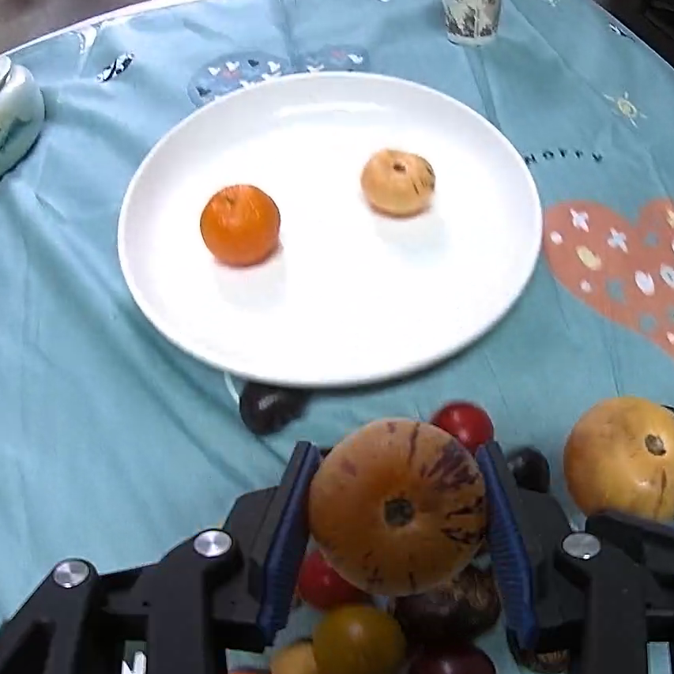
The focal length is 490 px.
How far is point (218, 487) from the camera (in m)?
0.22
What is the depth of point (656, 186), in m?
0.35
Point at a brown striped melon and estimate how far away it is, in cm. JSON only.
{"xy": [397, 509], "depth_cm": 9.4}
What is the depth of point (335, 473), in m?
0.10
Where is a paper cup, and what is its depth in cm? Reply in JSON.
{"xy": [472, 2], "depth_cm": 39.1}
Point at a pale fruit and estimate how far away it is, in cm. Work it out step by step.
Pixel: (397, 183)
Opposite edges: (361, 176), (433, 192)
Size in pixels = √((433 − 361)² + (192 − 176)²) = 74 px
Actual size ≈ 4.4 cm
Depth = focal length × actual size / size in pixels = 490 × 4.4 / 74 = 29.1 cm
